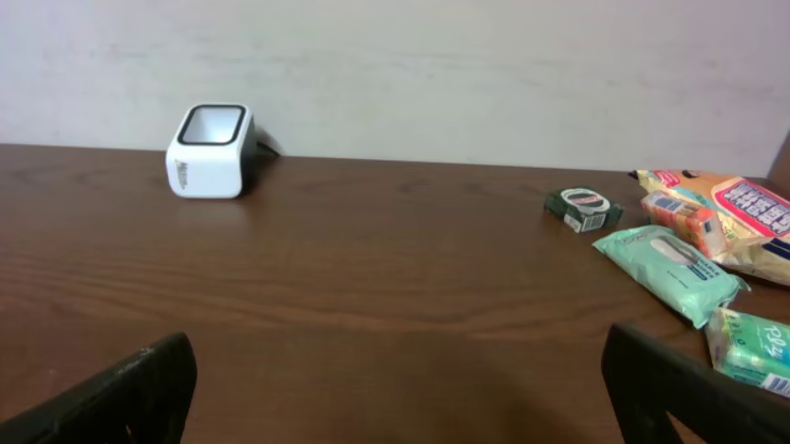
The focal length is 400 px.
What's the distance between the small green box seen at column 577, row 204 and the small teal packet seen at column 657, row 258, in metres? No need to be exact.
0.11 m.
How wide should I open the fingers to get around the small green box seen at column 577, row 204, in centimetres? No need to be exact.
8 cm.
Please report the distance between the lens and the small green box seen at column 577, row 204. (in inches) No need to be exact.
18 in.
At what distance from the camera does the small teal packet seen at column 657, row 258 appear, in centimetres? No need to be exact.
37 cm.
